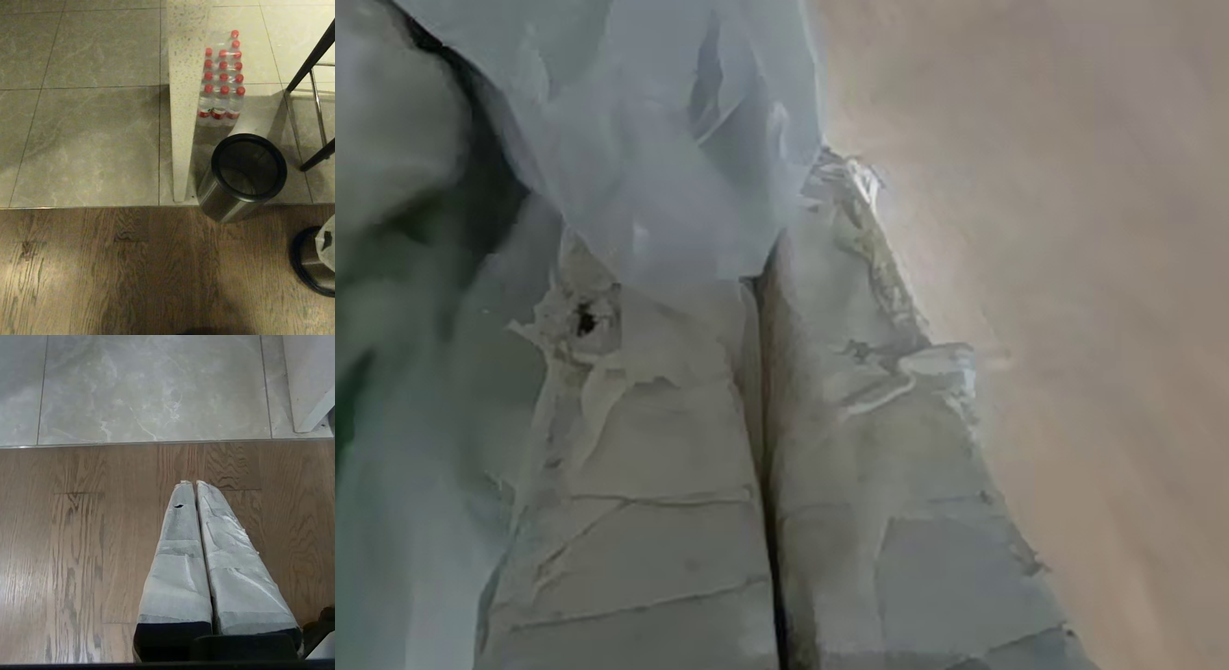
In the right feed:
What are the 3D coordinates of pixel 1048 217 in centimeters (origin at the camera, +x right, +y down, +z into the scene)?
(11.4, -5.2, 53.7)

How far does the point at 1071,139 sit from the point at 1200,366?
15.9 centimetres

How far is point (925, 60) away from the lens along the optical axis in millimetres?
477

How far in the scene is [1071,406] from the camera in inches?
23.71

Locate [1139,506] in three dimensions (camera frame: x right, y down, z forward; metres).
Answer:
(0.182, 0.087, 0.656)

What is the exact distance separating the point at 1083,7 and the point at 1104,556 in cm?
30.9

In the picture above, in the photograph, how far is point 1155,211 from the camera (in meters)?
0.556

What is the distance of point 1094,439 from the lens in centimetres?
62.0

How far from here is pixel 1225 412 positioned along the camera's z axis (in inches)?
25.20

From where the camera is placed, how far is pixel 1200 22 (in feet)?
1.676

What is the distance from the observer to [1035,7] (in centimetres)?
48.1

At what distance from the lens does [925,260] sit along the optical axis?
0.528 metres

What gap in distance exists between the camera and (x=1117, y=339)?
0.588m

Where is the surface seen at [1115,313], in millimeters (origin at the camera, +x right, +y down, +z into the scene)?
(152, -11, 579)
